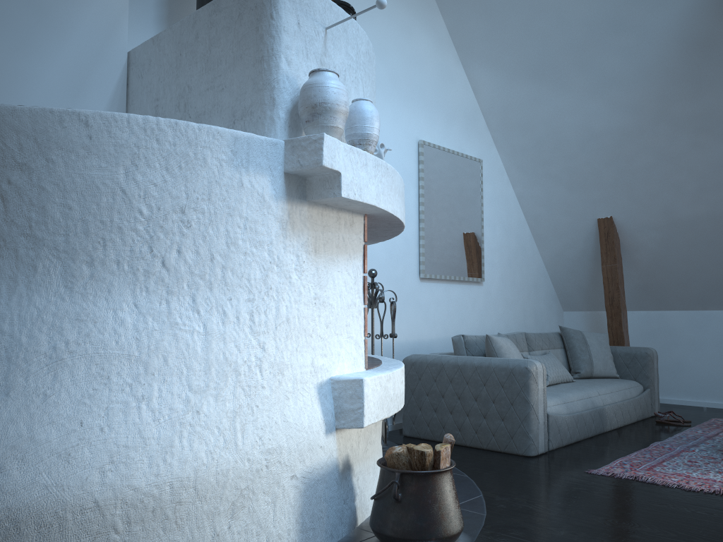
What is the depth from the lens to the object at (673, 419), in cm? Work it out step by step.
Opposite edges: (654, 415), (690, 421)
Actual size across the view ≈ 30.5 cm
Apparent size = √((690 − 654)² + (421 − 415)²) = 36 px
Focal length ≈ 630 px
Distance = focal length × actual size / apparent size = 630 × 30.5 / 36 = 533.8 cm
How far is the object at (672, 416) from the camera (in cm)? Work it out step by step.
Opposite edges: (655, 417), (690, 420)
Actual size across the view ≈ 30.0 cm
Apparent size = √((690 − 655)² + (420 − 417)²) = 35 px
Distance = focal length × actual size / apparent size = 630 × 30.0 / 35 = 540.0 cm
